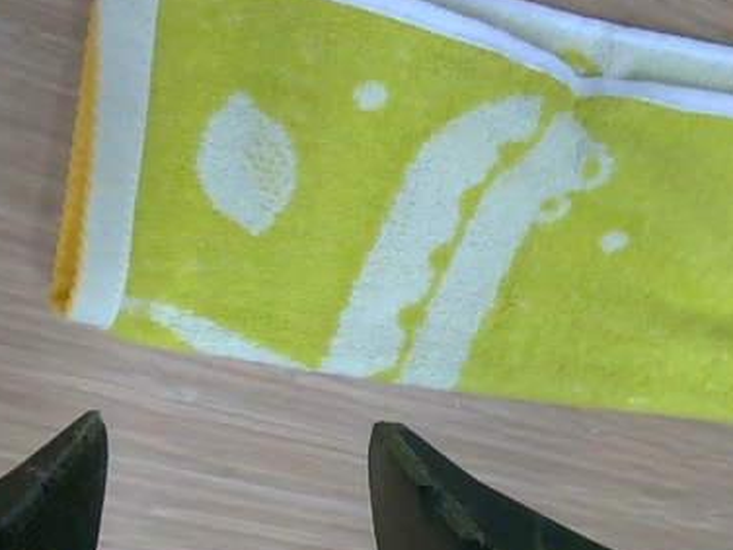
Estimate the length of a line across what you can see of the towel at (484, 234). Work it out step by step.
Real size ≈ 12.9 cm
Endpoints: (461, 391), (521, 0)
Apparent size = √((521 - 461)² + (391 - 0)²) = 396 px
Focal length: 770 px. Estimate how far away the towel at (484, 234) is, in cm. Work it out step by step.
Distance from the camera = focal length × real size / apparent size = 770 × 12.9 / 396 = 25.1 cm
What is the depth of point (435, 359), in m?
0.27
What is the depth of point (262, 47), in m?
0.21
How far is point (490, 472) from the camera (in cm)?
29.8
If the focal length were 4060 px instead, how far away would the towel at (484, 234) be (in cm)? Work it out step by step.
Distance from the camera = focal length × real size / apparent size = 4060 × 12.9 / 396 = 132.3 cm
